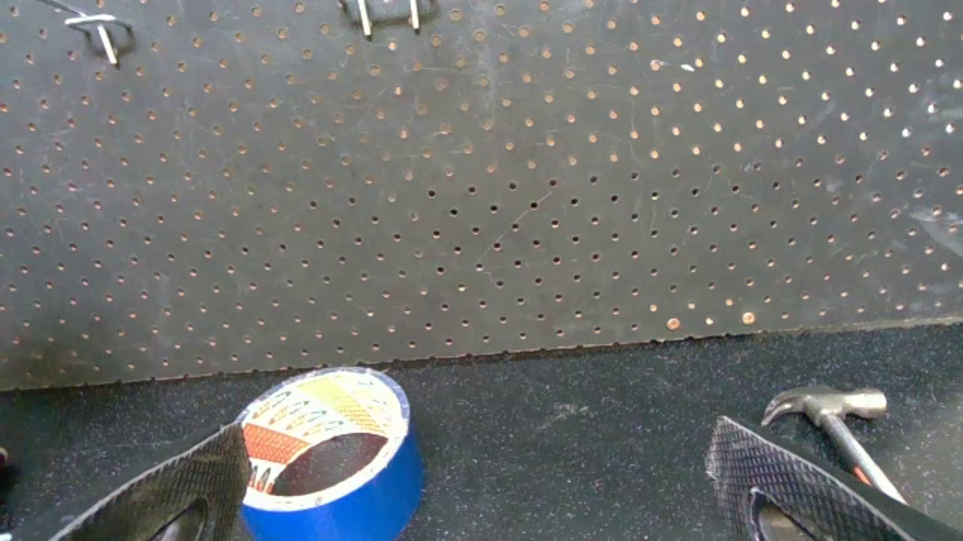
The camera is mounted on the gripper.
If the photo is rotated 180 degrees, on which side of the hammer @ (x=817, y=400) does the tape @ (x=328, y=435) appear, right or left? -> Right.
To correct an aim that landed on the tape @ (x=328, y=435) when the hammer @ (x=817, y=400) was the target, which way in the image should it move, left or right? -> Right.
